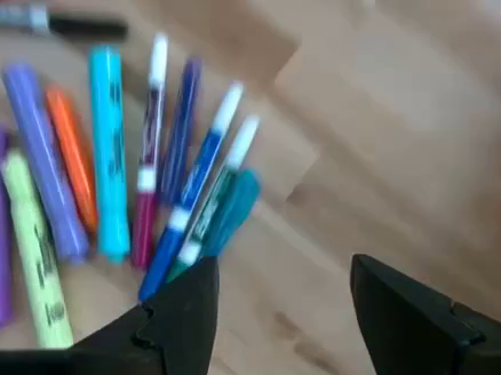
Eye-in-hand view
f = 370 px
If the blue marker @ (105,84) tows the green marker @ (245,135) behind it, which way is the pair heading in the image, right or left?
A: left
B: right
A
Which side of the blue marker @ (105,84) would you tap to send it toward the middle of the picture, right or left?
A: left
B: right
A
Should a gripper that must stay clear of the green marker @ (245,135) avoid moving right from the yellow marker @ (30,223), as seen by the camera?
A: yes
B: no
A
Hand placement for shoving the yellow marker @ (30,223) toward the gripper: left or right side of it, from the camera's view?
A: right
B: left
B
